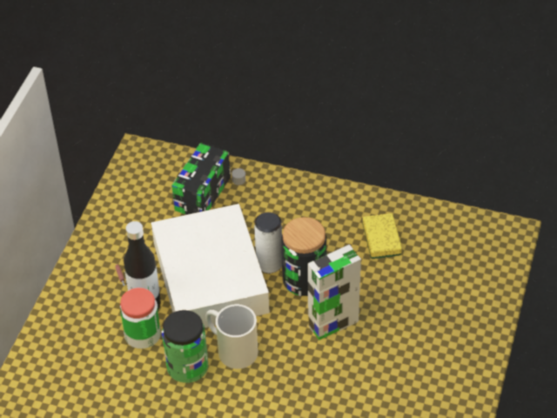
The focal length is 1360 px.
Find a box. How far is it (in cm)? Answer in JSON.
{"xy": [210, 262], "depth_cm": 266.8}
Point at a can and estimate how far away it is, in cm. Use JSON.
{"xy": [268, 241], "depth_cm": 265.5}
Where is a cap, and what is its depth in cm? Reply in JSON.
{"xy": [238, 176], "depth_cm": 288.1}
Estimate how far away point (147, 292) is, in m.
2.568
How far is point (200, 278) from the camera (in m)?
2.643
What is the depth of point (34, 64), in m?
4.285
